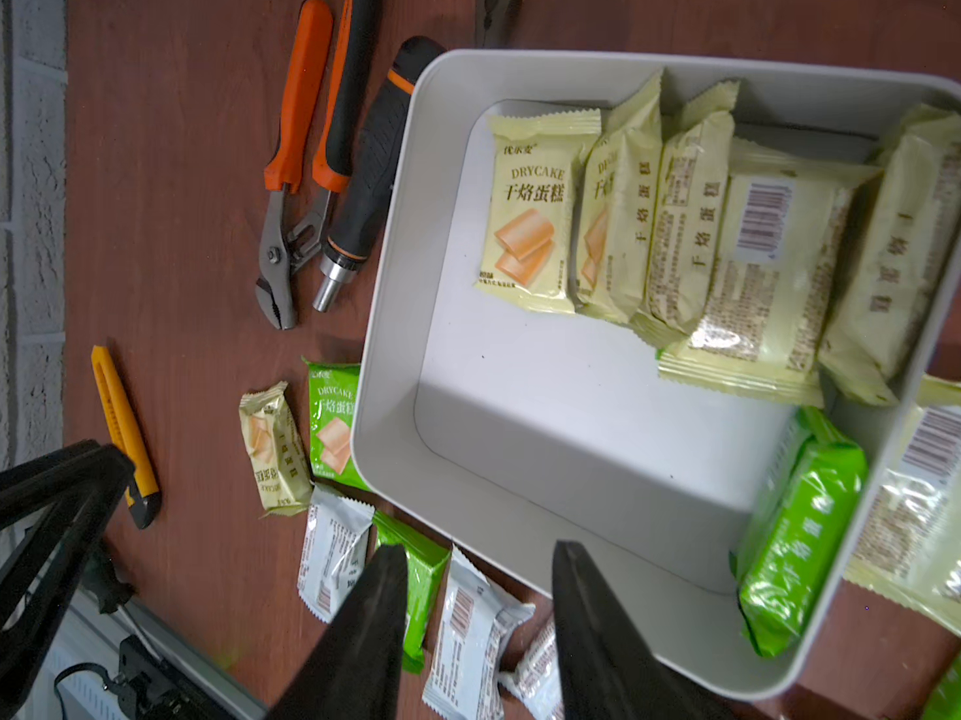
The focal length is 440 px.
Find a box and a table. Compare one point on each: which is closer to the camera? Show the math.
Box: at (398, 315), depth ≈ 22.3 cm
Table: at (181, 139), depth ≈ 36.1 cm
Compare the depths: 22.3 < 36.1
Closer to the camera: box
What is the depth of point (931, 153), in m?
0.121
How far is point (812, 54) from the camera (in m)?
0.173
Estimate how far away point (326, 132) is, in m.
0.266
